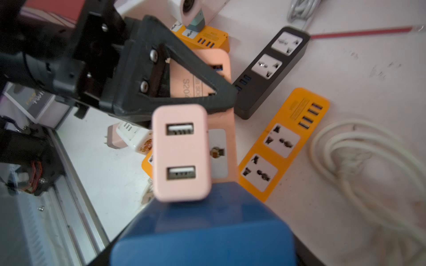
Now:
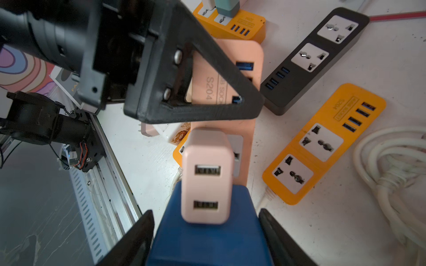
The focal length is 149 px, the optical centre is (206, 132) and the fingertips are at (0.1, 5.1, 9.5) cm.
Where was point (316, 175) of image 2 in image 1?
[280, 171]
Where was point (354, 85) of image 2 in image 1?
[304, 88]
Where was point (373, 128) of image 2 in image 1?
[322, 124]
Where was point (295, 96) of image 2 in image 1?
[258, 100]
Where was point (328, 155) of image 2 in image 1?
[288, 151]
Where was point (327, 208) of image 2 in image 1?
[293, 203]
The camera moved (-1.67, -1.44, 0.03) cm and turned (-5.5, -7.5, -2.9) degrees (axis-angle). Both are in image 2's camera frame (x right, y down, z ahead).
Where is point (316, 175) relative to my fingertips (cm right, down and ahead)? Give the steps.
In image 1: (280, 171)
Lens distortion: small
With the camera's turn undone = (280, 171) rotated by (5.5, 7.5, 2.9) degrees = (302, 163)
Disparity in x = 302 − 316 = -14 px
Pixels from centre = 302 − 206 = 96 px
Depth = (focal length × move right − pixels from centre × move ahead) ÷ disparity = (149 × (-1.67) − 96 × 0.03) ÷ (-14) = (-248.83 − 2.88) ÷ (-14) = -251.71 ÷ (-14) = 18.0 cm
Right of the camera ≈ 13.3 cm
Down from the camera ≈ 4.8 cm
From the fingertips = (right, down, depth) − fingertips = (13.3, 4.8, 18.0) − (0.1, 5.1, 9.5) = (13.2, -0.3, 8.5) cm
Between the fingers? no
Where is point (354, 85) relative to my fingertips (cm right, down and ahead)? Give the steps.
In image 1: (304, 88)
Lens distortion: small
With the camera's turn undone = (304, 88) rotated by (5.5, 7.5, 2.9) degrees = (342, 73)
Disparity in x = 342 − 354 = -12 px
Pixels from centre = 342 − 206 = 136 px
Depth = (focal length × move right − pixels from centre × move ahead) ÷ disparity = (149 × (-1.67) − 136 × 0.03) ÷ (-12) = (-248.83 − 4.08) ÷ (-12) = -252.91 ÷ (-12) = 21.1 cm
Right of the camera ≈ 21.0 cm
Down from the camera ≈ -6.3 cm
From the fingertips = (right, down, depth) − fingertips = (21.0, -6.3, 21.1) − (0.1, 5.1, 9.5) = (20.9, -11.4, 11.6) cm
Between the fingers? no
